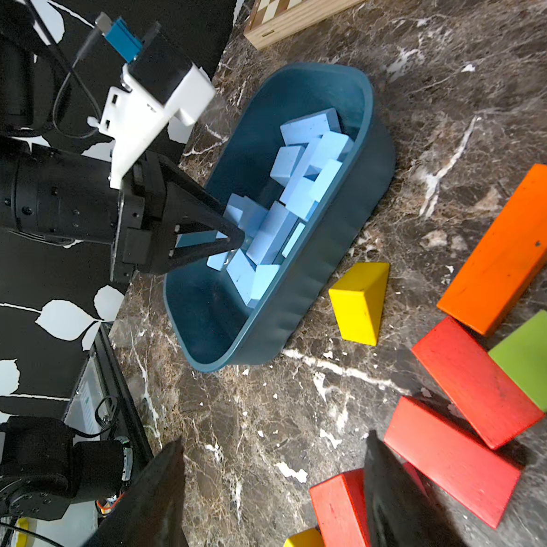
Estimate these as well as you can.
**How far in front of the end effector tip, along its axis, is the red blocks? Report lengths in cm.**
Ignoring sideways offset, the red blocks are ahead of the fingertips along the gripper's pointing direction by 4.4 cm.

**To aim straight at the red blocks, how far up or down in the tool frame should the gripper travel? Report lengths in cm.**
For the arm to point straight at the red blocks, its up/down shift in the gripper's own frame is 6.3 cm down.

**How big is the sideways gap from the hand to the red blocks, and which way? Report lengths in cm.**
Seen from the wrist camera, the red blocks are offset from the fingertips by 9.5 cm to the right.

